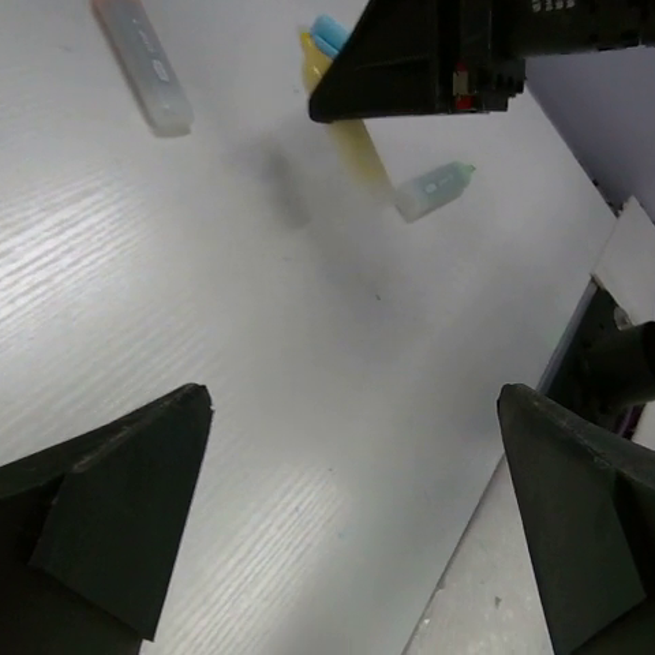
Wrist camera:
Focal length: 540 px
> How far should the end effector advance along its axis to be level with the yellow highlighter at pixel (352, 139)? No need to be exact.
267 millimetres
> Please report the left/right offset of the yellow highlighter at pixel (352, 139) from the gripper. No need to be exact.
Left by 8 millimetres
